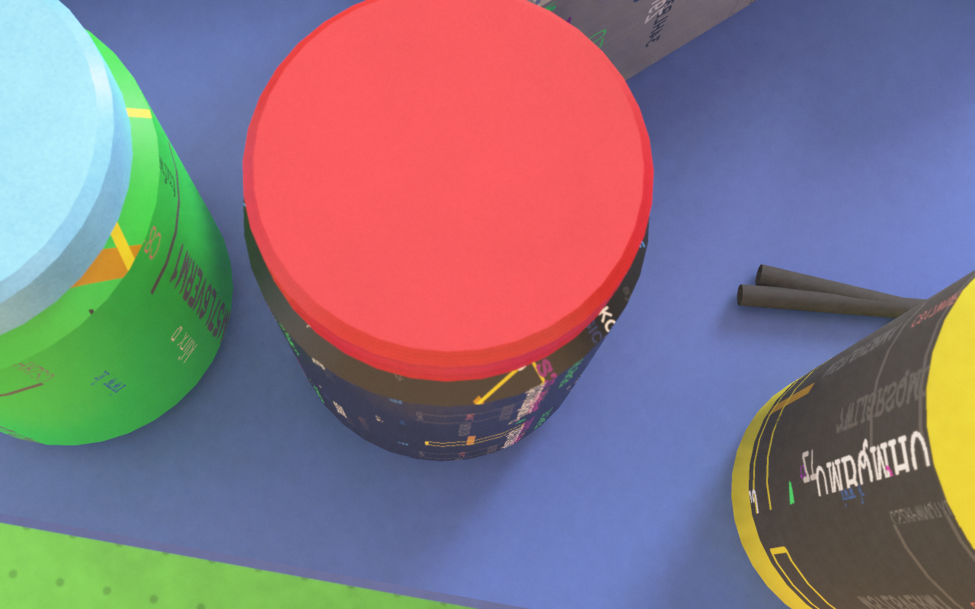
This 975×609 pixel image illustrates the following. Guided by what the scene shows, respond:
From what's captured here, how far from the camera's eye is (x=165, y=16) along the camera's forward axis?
285mm

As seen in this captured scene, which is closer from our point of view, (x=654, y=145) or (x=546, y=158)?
(x=546, y=158)

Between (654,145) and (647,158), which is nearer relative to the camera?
(647,158)

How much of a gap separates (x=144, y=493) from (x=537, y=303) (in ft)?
0.43

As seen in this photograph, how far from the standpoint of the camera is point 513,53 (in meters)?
0.18

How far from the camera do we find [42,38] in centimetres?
17.3

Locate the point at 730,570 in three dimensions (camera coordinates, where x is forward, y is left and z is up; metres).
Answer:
(0.253, -0.057, -0.063)

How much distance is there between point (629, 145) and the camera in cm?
17.4

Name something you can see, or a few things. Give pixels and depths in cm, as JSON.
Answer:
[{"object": "jar", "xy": [446, 216], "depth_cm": 16.9}]

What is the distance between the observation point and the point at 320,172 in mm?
170

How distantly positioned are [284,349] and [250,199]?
9.8cm

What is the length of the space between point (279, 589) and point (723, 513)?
34.14 inches

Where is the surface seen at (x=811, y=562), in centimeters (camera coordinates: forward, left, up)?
(21.5, -6.5, -5.2)

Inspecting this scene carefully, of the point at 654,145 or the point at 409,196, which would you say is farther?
the point at 654,145

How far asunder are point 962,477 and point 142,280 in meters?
0.14

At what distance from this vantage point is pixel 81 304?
180mm

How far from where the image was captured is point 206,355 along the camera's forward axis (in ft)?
0.81

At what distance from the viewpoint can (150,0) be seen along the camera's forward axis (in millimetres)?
286
